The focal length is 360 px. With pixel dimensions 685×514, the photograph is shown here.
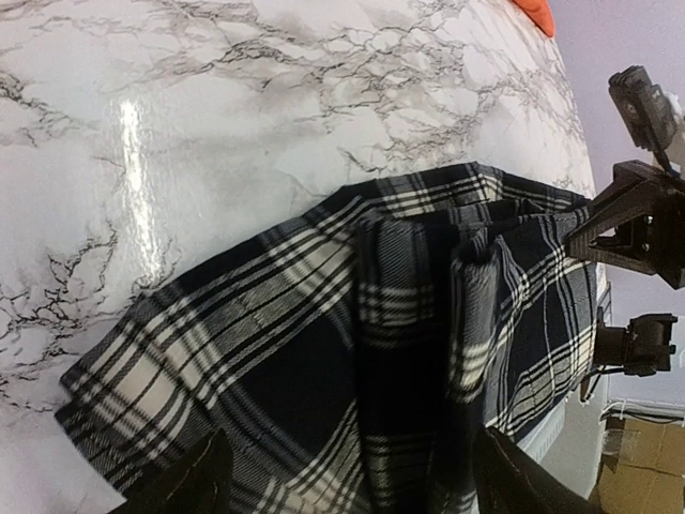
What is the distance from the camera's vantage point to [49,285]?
10.6 centimetres

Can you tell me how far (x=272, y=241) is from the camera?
6.39 inches

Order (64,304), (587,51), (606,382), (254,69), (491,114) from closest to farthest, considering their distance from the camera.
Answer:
(64,304) < (254,69) < (491,114) < (587,51) < (606,382)

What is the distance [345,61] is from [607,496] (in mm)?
2704

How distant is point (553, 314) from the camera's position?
0.650 ft

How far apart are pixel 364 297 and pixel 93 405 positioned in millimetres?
122

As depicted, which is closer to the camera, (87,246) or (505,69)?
(87,246)

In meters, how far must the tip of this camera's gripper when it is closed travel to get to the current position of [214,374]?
0.07

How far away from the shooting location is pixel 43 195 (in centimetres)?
10.4

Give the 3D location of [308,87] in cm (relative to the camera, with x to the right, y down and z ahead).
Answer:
(-2.2, -9.7, 18.2)

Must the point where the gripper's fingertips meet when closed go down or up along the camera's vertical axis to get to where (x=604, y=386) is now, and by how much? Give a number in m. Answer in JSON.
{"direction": "down", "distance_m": 0.202}

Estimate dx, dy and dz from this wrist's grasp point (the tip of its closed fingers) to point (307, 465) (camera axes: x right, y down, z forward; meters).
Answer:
(-0.019, 0.036, 0.050)

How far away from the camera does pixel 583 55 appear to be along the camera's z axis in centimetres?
51.8

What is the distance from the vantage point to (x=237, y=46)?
0.511ft

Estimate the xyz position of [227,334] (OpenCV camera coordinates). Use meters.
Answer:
(-0.049, 0.028, 0.137)

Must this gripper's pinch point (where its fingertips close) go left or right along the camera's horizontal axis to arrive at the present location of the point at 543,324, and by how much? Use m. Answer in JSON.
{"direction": "right", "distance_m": 0.115}

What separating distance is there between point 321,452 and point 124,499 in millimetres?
94

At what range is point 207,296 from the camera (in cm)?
13.7

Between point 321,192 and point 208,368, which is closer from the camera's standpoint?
point 208,368

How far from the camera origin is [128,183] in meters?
0.13

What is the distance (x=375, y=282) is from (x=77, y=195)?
0.425ft

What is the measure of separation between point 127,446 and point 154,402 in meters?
0.02

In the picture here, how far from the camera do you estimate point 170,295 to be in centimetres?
13.2

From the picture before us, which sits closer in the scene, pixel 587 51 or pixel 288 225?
pixel 288 225

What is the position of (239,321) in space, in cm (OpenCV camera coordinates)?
(-4.5, 2.3, 14.1)

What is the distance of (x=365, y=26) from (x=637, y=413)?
0.86 metres

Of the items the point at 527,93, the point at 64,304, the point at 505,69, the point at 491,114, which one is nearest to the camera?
the point at 64,304
